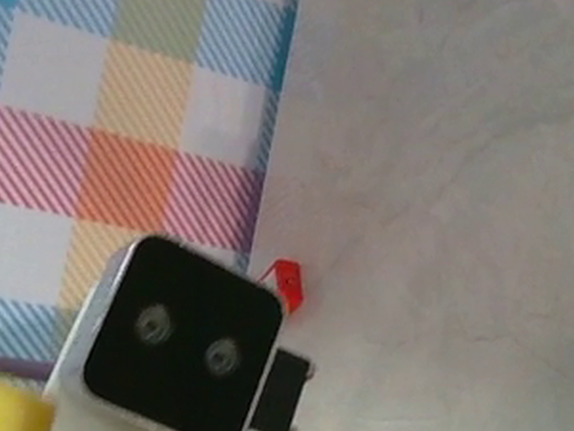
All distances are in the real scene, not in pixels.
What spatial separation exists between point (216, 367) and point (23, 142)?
0.587m

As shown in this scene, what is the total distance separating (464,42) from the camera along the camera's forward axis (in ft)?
1.610

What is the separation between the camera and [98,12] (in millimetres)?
732

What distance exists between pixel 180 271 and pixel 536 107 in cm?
30.4

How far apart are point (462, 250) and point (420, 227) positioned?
0.048m

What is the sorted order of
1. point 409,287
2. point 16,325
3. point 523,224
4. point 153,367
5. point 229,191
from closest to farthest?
1. point 153,367
2. point 523,224
3. point 409,287
4. point 16,325
5. point 229,191

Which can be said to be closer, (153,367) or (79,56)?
(153,367)

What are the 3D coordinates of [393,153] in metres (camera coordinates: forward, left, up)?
(0.537, -0.075, 0.043)

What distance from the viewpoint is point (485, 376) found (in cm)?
40.4

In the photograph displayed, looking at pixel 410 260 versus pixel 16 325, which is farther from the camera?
pixel 16 325

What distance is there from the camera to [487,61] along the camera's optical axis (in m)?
0.466

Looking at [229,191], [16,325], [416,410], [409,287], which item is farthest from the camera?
[229,191]

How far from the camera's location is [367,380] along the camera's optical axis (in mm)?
504

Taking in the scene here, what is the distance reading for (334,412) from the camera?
533mm

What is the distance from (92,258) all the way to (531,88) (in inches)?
18.00

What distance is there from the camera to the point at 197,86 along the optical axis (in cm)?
77.4

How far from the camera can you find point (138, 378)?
16.2 centimetres

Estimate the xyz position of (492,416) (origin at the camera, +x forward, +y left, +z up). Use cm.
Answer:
(39.3, -11.0, -10.7)

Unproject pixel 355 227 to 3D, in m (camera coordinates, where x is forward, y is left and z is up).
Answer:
(0.561, -0.051, -0.010)

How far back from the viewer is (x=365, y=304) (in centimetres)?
52.8

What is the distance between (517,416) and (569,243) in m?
0.092

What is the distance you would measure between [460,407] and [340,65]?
0.329 metres

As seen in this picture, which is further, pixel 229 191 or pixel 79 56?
pixel 229 191
